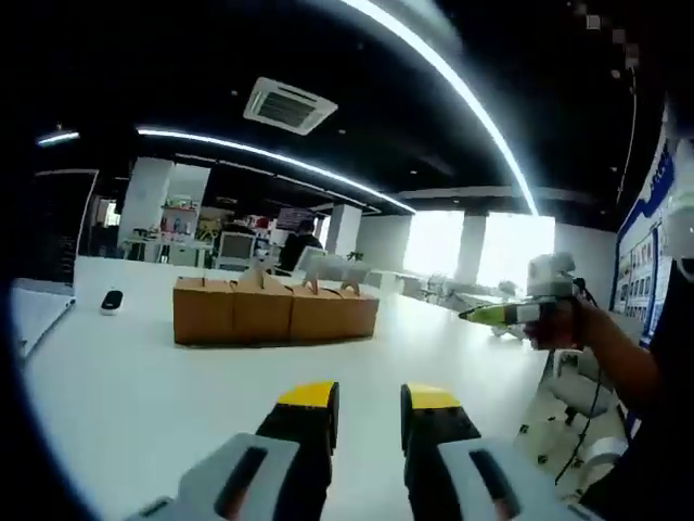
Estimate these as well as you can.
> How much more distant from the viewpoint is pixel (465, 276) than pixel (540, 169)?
7.0 ft more distance.
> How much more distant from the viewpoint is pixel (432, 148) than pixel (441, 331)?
7.1 ft more distance.
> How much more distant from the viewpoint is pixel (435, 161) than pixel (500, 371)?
9.1 ft more distance.
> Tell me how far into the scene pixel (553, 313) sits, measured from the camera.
It's 0.8 ft away.
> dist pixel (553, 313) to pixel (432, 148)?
10.8 ft or so.
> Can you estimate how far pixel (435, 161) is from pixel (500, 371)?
Approximately 11.6 ft.
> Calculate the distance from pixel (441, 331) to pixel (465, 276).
Around 13.8 ft.
